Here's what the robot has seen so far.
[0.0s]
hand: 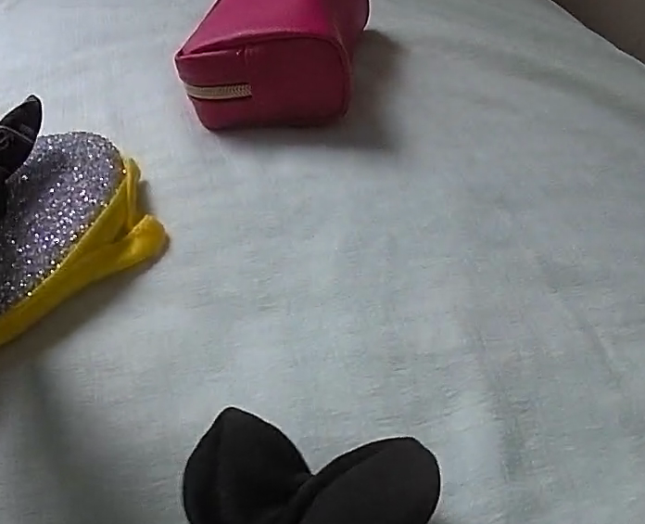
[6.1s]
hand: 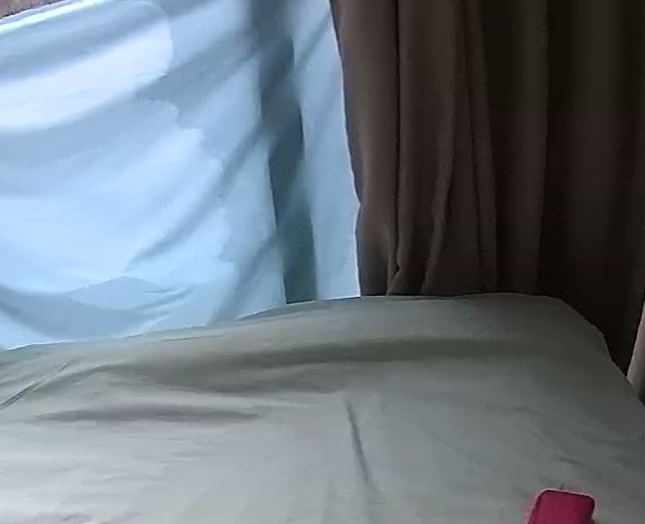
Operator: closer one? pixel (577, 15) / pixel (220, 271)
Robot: pixel (577, 15)
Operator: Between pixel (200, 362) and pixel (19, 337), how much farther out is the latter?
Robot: 39.4 centimetres
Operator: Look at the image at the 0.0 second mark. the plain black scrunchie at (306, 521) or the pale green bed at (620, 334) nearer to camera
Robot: the plain black scrunchie
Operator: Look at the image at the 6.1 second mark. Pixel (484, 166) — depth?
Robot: 87.2 centimetres
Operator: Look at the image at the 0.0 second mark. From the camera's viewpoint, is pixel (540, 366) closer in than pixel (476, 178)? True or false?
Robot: true
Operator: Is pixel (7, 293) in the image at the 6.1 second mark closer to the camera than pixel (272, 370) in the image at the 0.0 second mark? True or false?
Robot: false
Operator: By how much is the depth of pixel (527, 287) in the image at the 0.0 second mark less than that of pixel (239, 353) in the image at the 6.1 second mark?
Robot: 66.5 centimetres
